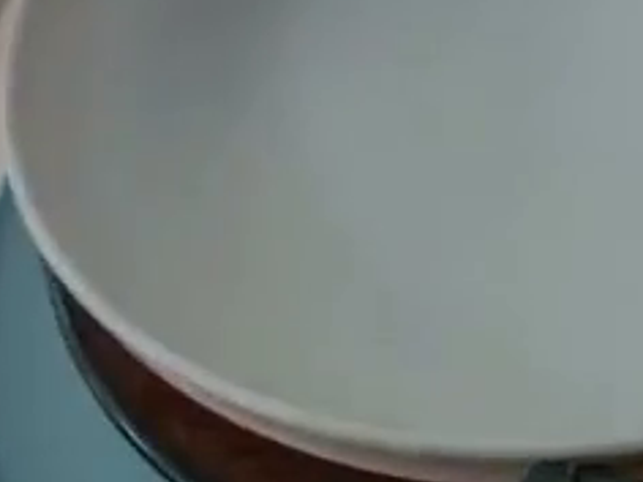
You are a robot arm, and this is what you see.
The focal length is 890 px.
Along the camera's viewing axis, the surface at x=96, y=137 is 17.8 cm out.
Measured from the camera, the surface at x=459, y=53 is 19.7 cm away.
Relative to the surface at x=606, y=268, the surface at x=595, y=58 is further back by 2.7 cm.
The estimated depth of the surface at x=549, y=25 from the camera is 19.5 cm.
In this image, the depth of the surface at x=208, y=20 is roughly 20.3 cm.
The image puts the surface at x=290, y=99 at a depth of 19.8 cm.
